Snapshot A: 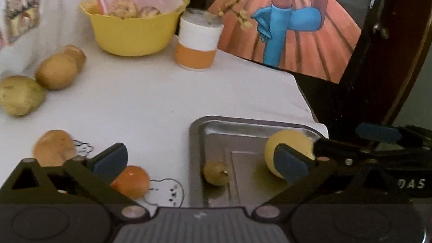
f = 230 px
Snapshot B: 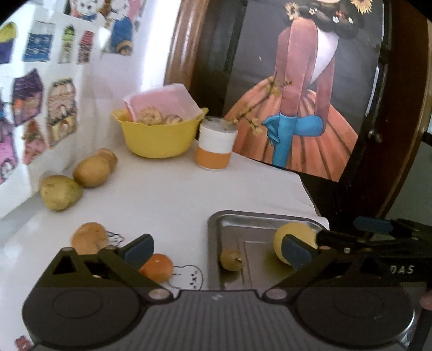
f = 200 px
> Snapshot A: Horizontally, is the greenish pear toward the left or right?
Left
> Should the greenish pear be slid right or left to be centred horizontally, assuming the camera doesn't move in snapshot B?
Right
